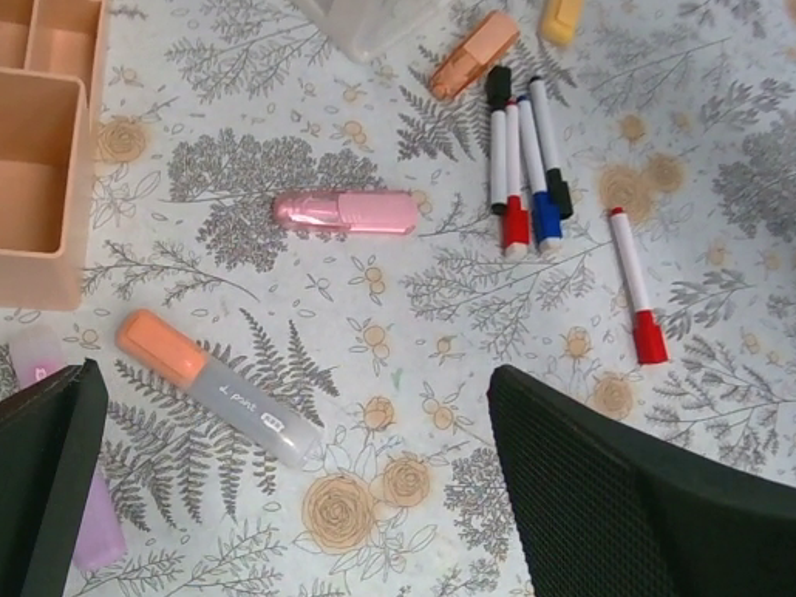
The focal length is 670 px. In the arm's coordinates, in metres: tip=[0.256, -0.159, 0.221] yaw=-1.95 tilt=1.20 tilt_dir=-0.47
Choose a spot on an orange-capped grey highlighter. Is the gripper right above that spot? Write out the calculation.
Orange-capped grey highlighter: pixel (217, 387)
Spot straight below the gripper: (203, 447)
Gap right in the image ≈ 0.005 m
Gap up in the image ≈ 0.029 m
Image right, in the arm's axes = (cos(yaw), sin(yaw)) = (cos(-1.95), sin(-1.95)) = (-0.370, -0.929)
Image up, in the arm's axes = (-sin(yaw), cos(yaw)) = (0.929, -0.370)
Move = gap right × image right + gap up × image up = 0.005 × (-0.370, -0.929) + 0.029 × (0.929, -0.370) = (0.025, -0.015) m
Target = tip + move = (0.256, -0.159) + (0.025, -0.015) = (0.281, -0.174) m
Distance to move = √(0.025² + (-0.015)²) = 0.029 m
Lined up (within 0.02 m)? 0.029 ≥ 0.02, so no
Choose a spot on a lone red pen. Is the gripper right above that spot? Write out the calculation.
Lone red pen: pixel (634, 282)
Spot straight below the gripper: (203, 447)
Gap right in the image ≈ 0.269 m
Gap up in the image ≈ 0.108 m
Image right, in the arm's axes = (cos(yaw), sin(yaw)) = (cos(-1.95), sin(-1.95)) = (-0.370, -0.929)
Image up, in the arm's axes = (-sin(yaw), cos(yaw)) = (0.929, -0.370)
Move = gap right × image right + gap up × image up = 0.269 × (-0.370, -0.929) + 0.108 × (0.929, -0.370) = (0.001, -0.290) m
Target = tip + move = (0.256, -0.159) + (0.001, -0.290) = (0.257, -0.449) m
Distance to move = √(0.001² + (-0.290)²) = 0.290 m
Lined up (within 0.02 m)? 0.290 ≥ 0.02, so no
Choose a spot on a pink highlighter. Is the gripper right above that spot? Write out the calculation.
Pink highlighter: pixel (348, 212)
Spot straight below the gripper: (203, 447)
Gap right in the image ≈ 0.076 m
Gap up in the image ≈ 0.134 m
Image right, in the arm's axes = (cos(yaw), sin(yaw)) = (cos(-1.95), sin(-1.95)) = (-0.370, -0.929)
Image up, in the arm's axes = (-sin(yaw), cos(yaw)) = (0.929, -0.370)
Move = gap right × image right + gap up × image up = 0.076 × (-0.370, -0.929) + 0.134 × (0.929, -0.370) = (0.096, -0.120) m
Target = tip + move = (0.256, -0.159) + (0.096, -0.120) = (0.352, -0.279) m
Distance to move = √(0.096² + (-0.120)²) = 0.154 m
Lined up (within 0.02 m)? 0.154 ≥ 0.02, so no
